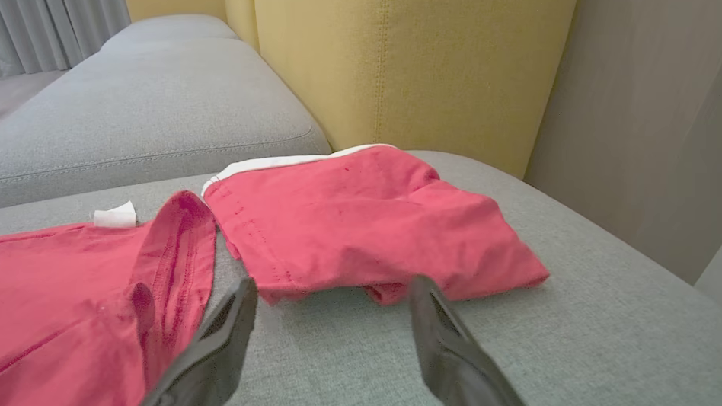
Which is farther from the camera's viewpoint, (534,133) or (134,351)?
(534,133)

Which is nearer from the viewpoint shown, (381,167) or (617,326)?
(617,326)

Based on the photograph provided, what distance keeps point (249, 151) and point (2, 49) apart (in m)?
3.44

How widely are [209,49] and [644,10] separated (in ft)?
3.22

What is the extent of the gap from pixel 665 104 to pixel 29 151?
2.669 ft

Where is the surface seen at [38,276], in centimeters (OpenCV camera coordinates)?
(-18.2, 4.0, 19.1)

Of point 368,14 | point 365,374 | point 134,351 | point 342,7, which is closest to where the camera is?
point 134,351

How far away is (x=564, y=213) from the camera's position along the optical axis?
1.054 feet

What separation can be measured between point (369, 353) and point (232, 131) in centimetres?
46.0

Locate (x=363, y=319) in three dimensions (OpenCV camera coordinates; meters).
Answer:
(0.001, 0.060, 0.189)

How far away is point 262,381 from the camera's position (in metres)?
0.15

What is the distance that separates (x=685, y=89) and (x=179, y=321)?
1.917ft

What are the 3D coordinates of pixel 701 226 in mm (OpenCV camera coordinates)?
(416, 30, 484)

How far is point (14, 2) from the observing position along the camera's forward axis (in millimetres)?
2586

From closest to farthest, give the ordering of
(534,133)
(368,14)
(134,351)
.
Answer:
1. (134,351)
2. (368,14)
3. (534,133)

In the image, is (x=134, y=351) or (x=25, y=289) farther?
(x=25, y=289)

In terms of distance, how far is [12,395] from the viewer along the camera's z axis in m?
0.12

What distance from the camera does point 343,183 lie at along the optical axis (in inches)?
9.90

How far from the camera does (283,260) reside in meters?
0.18

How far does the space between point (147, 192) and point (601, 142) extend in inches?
23.15

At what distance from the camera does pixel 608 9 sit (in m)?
0.55

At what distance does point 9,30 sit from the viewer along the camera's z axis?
262.2cm

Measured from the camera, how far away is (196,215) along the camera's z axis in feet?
0.82
